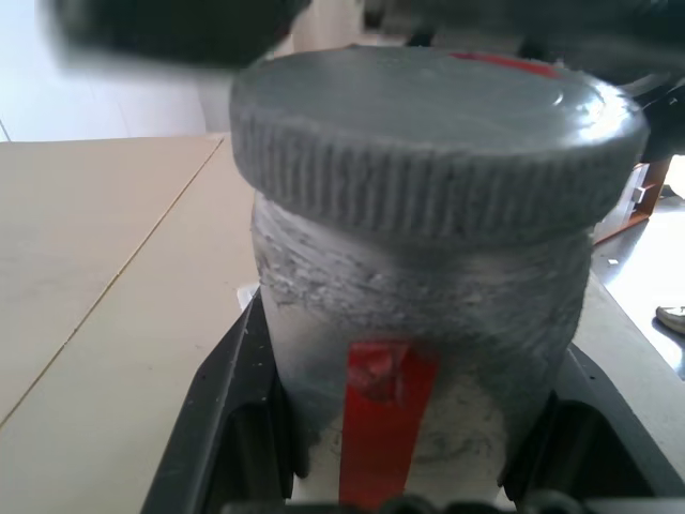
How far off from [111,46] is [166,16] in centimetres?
1.1

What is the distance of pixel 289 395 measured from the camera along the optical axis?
0.203 feet

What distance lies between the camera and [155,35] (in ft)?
0.234

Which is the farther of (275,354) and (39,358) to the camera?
(39,358)

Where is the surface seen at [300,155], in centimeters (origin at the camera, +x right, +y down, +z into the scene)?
(-0.5, -1.2, 5.1)

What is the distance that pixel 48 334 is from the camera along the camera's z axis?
0.295 metres

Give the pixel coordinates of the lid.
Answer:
[435, 133]

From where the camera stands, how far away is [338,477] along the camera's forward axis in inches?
2.50

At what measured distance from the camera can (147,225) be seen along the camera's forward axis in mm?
424

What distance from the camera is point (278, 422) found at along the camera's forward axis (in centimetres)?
6.2

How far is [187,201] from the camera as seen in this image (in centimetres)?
46.7

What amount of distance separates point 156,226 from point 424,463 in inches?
16.39

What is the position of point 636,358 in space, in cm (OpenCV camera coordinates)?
(17.7, 6.0, 25.1)

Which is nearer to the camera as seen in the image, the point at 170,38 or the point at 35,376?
the point at 170,38

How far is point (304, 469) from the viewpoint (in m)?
0.067

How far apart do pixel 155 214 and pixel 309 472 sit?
0.429m

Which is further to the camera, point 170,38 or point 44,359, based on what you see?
point 44,359

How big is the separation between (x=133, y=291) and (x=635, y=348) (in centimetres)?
35.6
